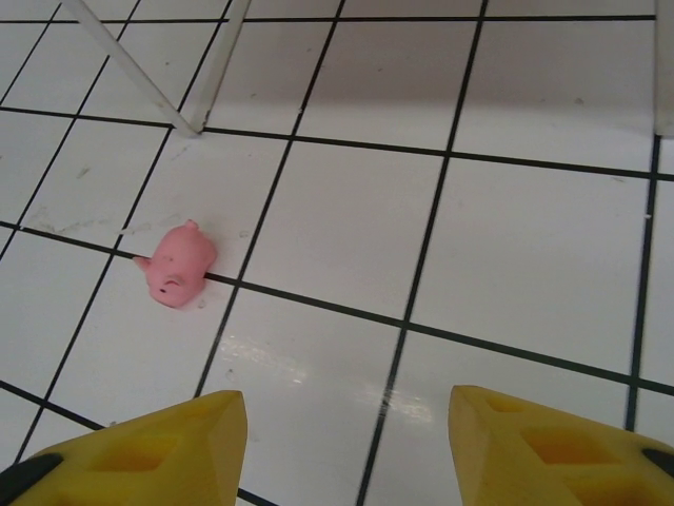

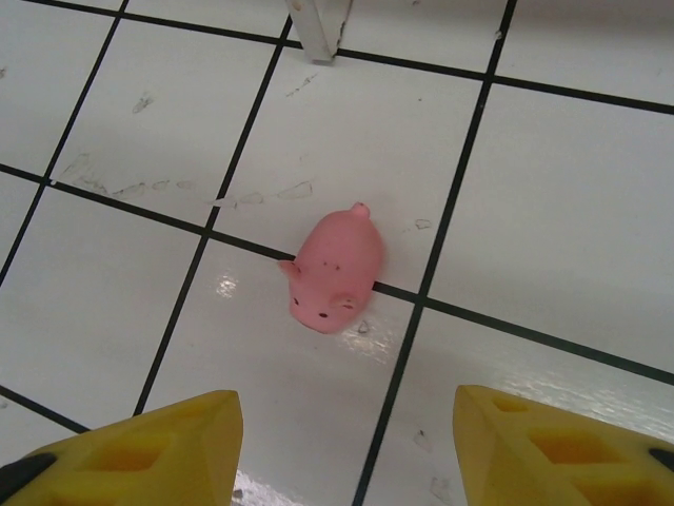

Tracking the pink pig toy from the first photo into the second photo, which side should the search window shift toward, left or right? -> right
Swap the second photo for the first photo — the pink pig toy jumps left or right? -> left
